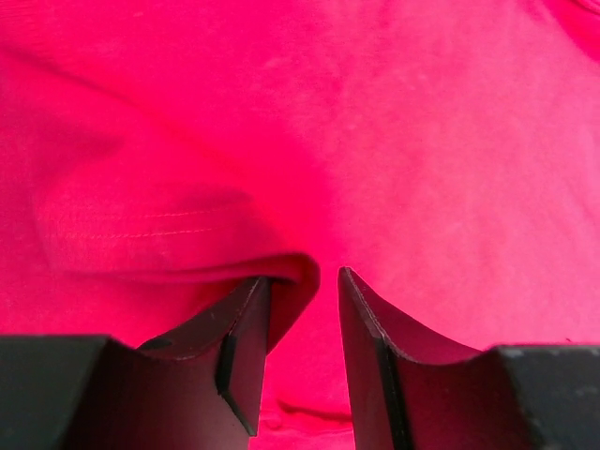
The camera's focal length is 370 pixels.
How far is pixel x=298, y=58 from me, looking through this camera? Use cm. Return JSON.
Answer: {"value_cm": 14.6}
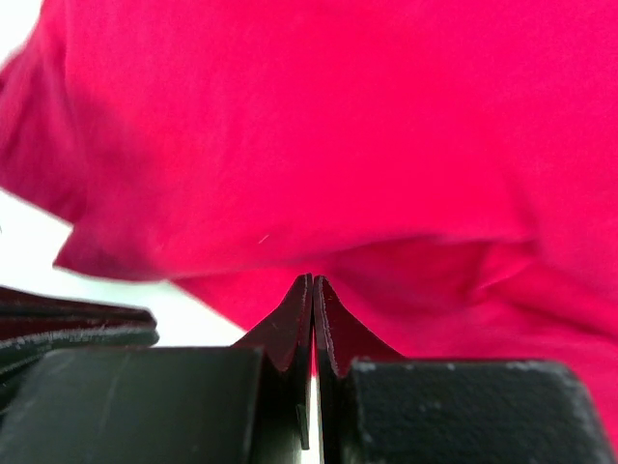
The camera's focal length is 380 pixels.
How far is pixel x=504, y=197 from me, looking through this camera? Use cm. Return JSON.
Answer: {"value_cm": 13.4}
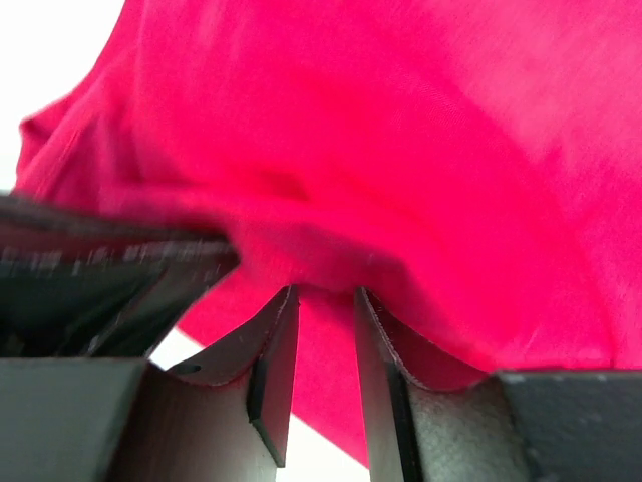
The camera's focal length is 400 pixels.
How far is pixel x=313, y=462 from me, looking through this camera? Use cm. Return JSON.
Answer: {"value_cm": 20.1}
